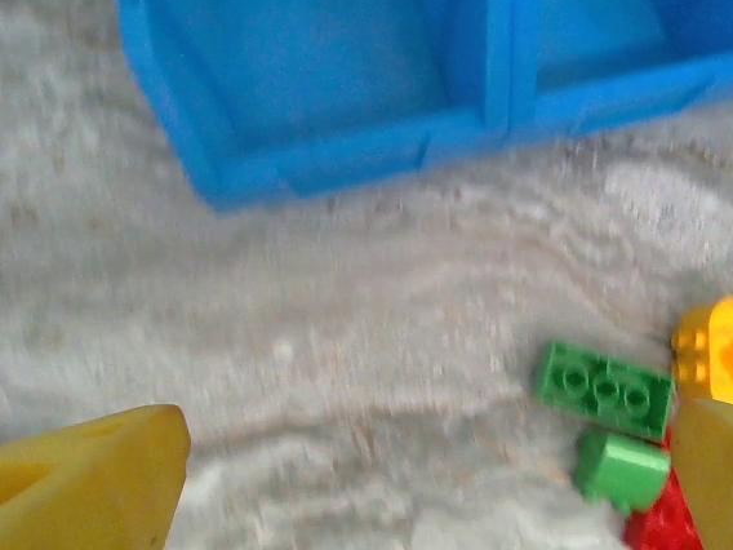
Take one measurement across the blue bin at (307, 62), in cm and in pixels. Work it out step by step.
Real size ≈ 15.3 cm
Edges: (133, 69), (509, 69)
Apparent size = 509 - 133 = 376 px
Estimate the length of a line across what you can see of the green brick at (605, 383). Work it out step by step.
Real size ≈ 3.3 cm
Edges: (593, 422), (613, 359)
Apparent size = sqrt((613 - 593)^2 + (422 - 359)^2) = 66 px
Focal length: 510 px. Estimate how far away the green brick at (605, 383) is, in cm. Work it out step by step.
Distance from the camera = focal length * real size / apparent size = 510 * 3.3 / 66 = 25.5 cm
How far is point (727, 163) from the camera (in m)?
0.310
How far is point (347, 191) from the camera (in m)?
0.294
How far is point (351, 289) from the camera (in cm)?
28.1
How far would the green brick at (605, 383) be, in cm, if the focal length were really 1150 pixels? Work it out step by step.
Distance from the camera = focal length * real size / apparent size = 1150 * 3.3 / 66 = 57.5 cm
